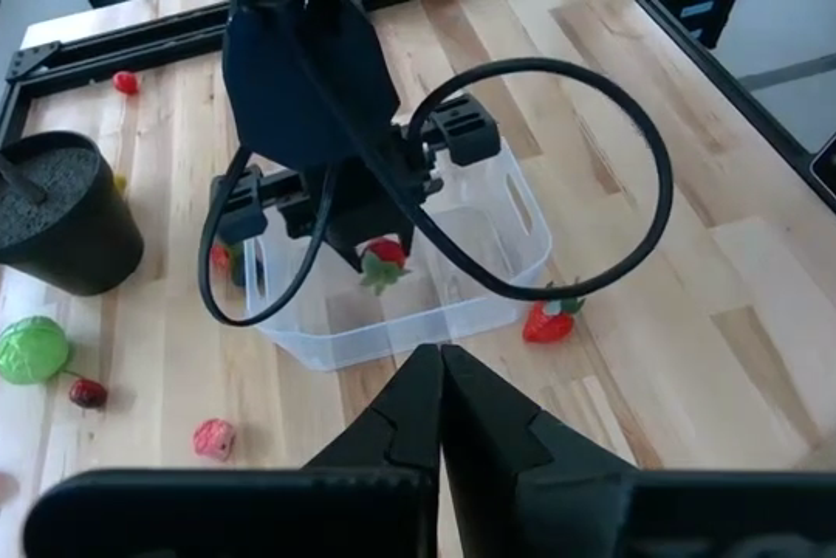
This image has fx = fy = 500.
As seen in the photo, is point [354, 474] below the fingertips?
yes
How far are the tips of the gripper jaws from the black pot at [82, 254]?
14.9in
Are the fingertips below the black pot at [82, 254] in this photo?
yes
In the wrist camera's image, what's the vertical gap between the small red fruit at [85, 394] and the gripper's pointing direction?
5.7in down
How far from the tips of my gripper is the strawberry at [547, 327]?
9.9in
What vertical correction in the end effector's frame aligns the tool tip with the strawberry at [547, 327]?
3.6in down
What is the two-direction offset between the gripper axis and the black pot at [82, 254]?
10.2in left; 2.2in down
